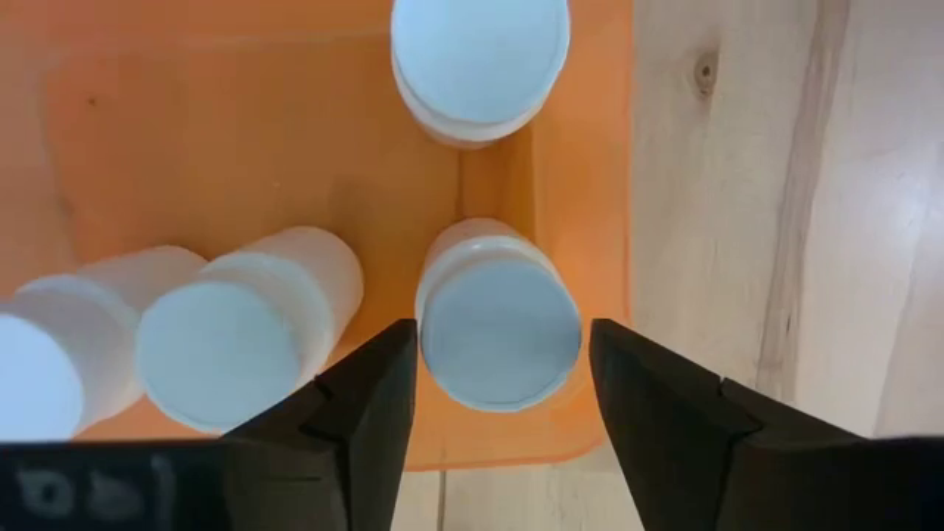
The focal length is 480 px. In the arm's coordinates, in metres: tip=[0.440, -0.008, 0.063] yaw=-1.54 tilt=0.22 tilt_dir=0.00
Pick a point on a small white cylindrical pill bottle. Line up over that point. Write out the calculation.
Small white cylindrical pill bottle: at (499, 317)
Going straight down, the gripper lands at: (515, 346)
Offset right in the image ~ -0.005 m
Offset up in the image ~ 0.008 m
Image right, in the arm's axes = (cos(yaw), sin(yaw)) = (cos(-1.54), sin(-1.54)) = (0.031, -1.000)
Image up, in the arm's axes = (-sin(yaw), cos(yaw)) = (1.000, 0.031)
Move = offset right * image right + offset up * image up = -0.005 * (0.031, -1.000) + 0.008 * (1.000, 0.031) = (0.008, 0.005) m
New position = tip + move = (0.440, -0.008) + (0.008, 0.005) = (0.448, -0.003) m
Length of the move = sqrt(0.008**2 + 0.005**2) = 0.009 m
Lined up before moving (within 0.02 m)? 0.009 < 0.02, so yes
